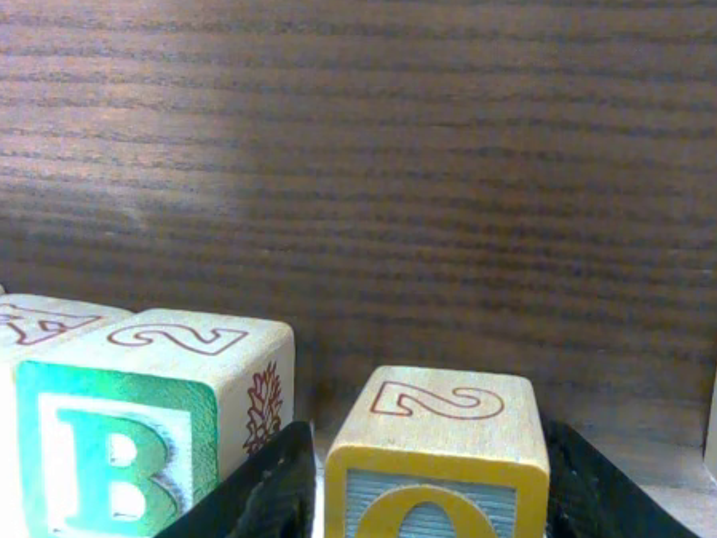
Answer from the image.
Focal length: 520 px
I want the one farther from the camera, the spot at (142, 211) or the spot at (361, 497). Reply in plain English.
The spot at (142, 211) lies farther out.

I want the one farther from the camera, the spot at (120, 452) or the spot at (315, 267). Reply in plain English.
The spot at (315, 267) lies farther out.

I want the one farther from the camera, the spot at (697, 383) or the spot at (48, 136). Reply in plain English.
The spot at (48, 136) lies farther out.

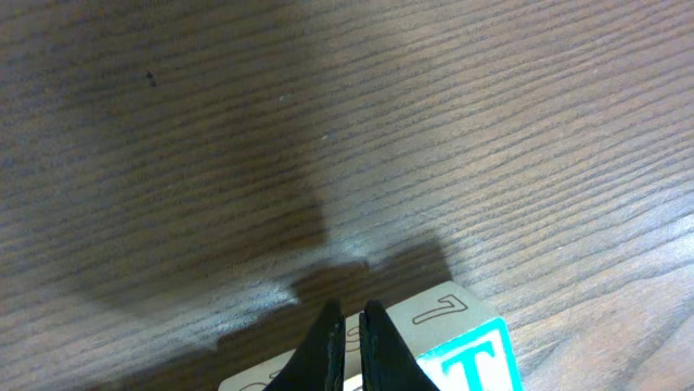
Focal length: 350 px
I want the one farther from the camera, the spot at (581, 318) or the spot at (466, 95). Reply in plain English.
The spot at (581, 318) lies farther out.

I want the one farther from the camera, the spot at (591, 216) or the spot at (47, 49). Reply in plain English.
The spot at (591, 216) lies farther out.

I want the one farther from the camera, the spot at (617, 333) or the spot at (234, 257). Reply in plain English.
The spot at (617, 333) lies farther out.

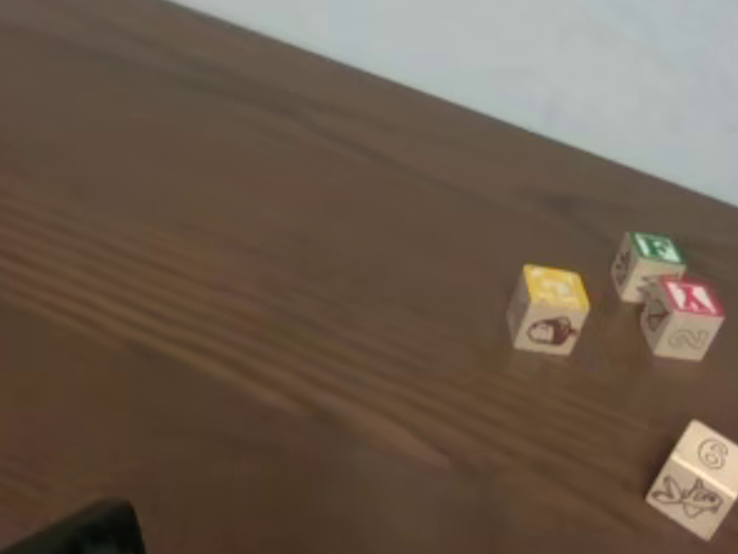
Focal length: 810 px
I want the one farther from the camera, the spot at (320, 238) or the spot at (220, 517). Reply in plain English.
The spot at (320, 238) lies farther out.

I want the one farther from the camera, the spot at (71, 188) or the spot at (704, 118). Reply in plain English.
The spot at (704, 118) lies farther out.

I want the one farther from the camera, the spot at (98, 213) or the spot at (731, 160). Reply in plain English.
The spot at (731, 160) lies farther out.

